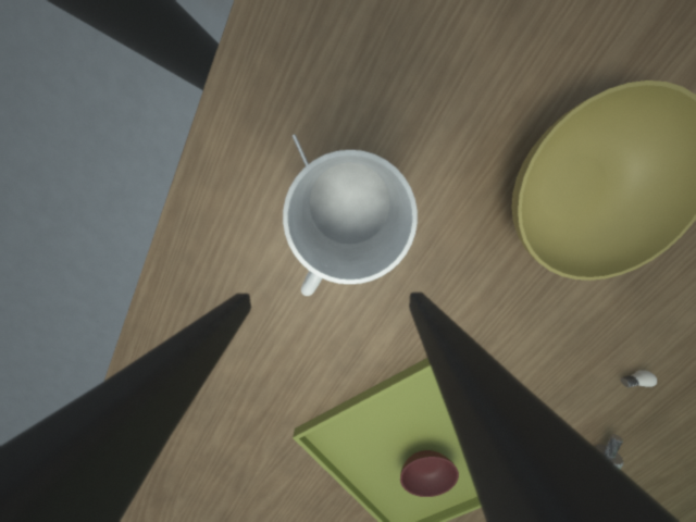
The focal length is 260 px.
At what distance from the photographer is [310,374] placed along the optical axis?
13.28 inches

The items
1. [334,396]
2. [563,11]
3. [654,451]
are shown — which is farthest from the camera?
[654,451]

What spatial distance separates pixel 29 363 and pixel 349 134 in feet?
6.856

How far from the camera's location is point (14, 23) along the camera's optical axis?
0.898m

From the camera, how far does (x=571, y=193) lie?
0.261 m

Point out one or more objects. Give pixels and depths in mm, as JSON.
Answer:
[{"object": "bolt", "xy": [612, 449], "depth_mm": 353}, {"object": "bulb", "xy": [639, 380], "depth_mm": 321}, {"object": "mug", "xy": [349, 218], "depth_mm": 269}, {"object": "tray", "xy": [386, 443], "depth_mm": 371}, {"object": "bowl", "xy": [610, 182], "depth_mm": 257}]

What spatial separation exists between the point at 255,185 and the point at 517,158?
261mm

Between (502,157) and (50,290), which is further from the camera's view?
(50,290)

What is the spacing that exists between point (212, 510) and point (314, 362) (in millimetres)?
343

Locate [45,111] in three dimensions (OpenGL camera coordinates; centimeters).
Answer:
(-114.5, 56.5, -98.3)

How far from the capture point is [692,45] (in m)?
0.225

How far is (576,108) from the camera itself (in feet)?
0.652

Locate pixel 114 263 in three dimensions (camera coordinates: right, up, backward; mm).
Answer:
(-1054, -12, -1174)

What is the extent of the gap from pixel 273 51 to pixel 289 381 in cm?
35.9

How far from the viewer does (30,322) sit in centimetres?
127.1

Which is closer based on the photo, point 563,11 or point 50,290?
point 563,11

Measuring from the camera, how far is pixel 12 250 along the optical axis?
45.51 inches

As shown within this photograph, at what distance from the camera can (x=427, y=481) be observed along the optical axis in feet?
1.253
